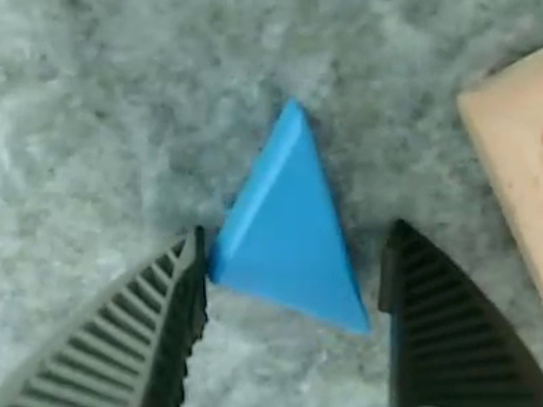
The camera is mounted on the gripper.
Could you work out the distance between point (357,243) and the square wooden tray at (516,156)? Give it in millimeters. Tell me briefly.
Straight line: 32 millimetres.
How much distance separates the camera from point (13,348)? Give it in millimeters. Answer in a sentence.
It's about 124 millimetres away.
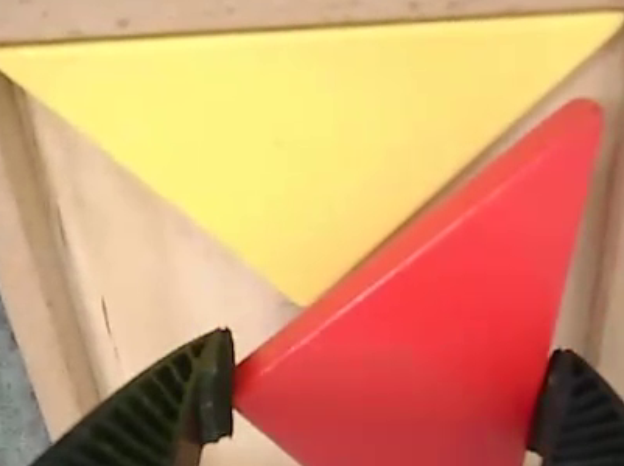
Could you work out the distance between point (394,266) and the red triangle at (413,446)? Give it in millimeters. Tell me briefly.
Straight line: 36 millimetres.
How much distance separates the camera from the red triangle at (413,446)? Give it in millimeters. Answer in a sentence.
It's about 126 millimetres away.
